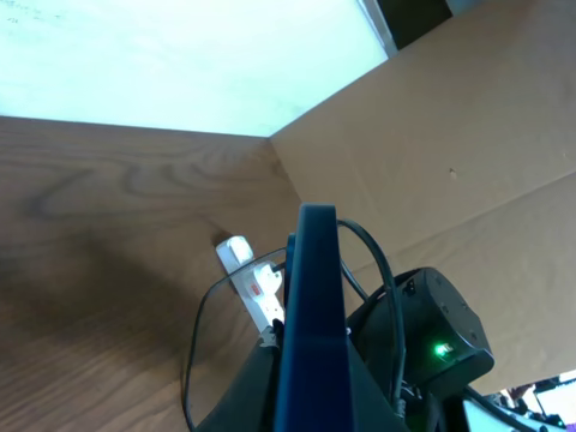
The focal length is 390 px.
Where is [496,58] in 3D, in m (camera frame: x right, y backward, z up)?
(0.437, -0.791, 0.332)

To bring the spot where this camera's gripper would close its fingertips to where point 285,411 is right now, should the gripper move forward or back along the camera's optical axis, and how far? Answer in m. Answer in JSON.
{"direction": "back", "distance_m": 0.031}

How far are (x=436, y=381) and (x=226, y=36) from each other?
17.20 inches

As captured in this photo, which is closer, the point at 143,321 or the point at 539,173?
the point at 143,321

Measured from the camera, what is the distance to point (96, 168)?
491 millimetres

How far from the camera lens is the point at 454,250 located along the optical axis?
0.89 meters

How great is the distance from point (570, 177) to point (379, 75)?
0.47 meters

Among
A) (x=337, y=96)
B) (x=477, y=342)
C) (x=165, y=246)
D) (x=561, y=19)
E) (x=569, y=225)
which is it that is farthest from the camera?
(x=337, y=96)

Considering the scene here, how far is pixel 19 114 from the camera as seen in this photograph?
1.402 ft

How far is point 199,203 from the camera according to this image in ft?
2.11

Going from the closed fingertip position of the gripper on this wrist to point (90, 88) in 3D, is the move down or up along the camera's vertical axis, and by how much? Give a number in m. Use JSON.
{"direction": "up", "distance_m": 0.176}

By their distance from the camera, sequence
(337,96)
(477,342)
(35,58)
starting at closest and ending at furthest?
(477,342) → (35,58) → (337,96)

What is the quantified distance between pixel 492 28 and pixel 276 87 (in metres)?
0.48

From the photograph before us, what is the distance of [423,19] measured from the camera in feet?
2.75

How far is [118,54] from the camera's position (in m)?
0.41

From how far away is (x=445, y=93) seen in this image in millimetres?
844

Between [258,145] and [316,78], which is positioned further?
[258,145]

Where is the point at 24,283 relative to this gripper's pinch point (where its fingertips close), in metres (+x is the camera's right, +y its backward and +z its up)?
(-0.238, -0.262, -0.027)

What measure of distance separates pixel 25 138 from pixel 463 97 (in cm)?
79.6

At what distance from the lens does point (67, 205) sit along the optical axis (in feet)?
1.42

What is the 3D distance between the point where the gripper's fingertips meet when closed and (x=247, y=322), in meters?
0.53

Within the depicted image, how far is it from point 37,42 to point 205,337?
367 mm

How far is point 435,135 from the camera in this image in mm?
868

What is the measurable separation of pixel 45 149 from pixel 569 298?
98.7 cm

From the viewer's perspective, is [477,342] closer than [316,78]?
Yes

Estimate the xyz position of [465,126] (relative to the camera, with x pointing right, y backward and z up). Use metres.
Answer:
(0.391, -0.839, 0.198)

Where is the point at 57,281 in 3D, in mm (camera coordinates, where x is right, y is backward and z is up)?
(-221, -383, -63)
